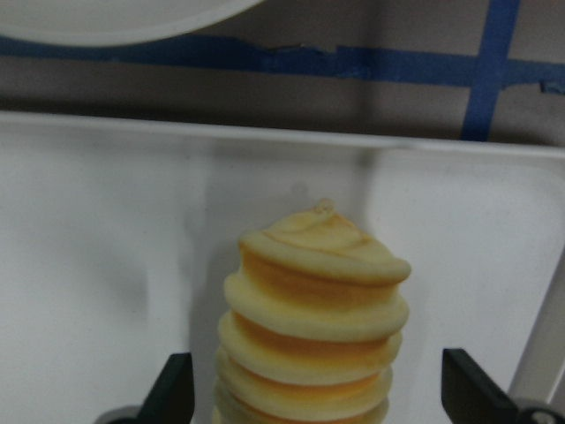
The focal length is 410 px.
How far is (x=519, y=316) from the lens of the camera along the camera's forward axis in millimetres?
172

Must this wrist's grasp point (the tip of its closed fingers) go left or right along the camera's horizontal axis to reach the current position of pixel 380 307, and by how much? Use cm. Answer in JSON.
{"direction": "right", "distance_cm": 1.8}

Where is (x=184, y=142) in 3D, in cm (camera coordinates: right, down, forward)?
(-3.4, -2.4, 14.0)

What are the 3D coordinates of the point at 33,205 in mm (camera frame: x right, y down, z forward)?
(-91, -2, 149)

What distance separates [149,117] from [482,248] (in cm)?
13.2

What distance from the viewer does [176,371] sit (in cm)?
13.1

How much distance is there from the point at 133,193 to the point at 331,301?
80 millimetres

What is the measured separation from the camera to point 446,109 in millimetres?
139

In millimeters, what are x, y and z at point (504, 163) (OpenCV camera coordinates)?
(78, -17, 145)

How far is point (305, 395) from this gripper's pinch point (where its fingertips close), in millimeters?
32

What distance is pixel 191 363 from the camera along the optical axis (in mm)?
142

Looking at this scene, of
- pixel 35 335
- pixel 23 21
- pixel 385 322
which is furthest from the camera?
pixel 35 335

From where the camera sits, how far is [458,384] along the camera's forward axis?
0.430 feet

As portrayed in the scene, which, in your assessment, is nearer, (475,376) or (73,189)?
(475,376)

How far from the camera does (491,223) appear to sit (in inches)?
6.10

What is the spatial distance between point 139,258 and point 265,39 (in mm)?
92

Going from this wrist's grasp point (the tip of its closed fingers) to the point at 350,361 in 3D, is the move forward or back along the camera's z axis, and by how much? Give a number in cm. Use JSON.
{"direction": "back", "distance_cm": 3.4}

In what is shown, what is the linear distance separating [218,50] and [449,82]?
0.076m

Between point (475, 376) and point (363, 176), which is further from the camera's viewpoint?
point (363, 176)

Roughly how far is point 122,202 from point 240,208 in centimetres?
4.3

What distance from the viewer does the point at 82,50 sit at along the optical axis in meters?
0.130

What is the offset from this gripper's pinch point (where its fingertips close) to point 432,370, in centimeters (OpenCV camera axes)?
(5.4, 1.3, 2.3)

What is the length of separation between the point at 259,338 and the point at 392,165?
7.4cm

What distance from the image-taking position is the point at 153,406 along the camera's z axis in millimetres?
111

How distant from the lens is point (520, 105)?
5.47 inches

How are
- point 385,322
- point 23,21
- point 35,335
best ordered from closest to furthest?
point 23,21 < point 385,322 < point 35,335

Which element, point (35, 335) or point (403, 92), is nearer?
point (403, 92)
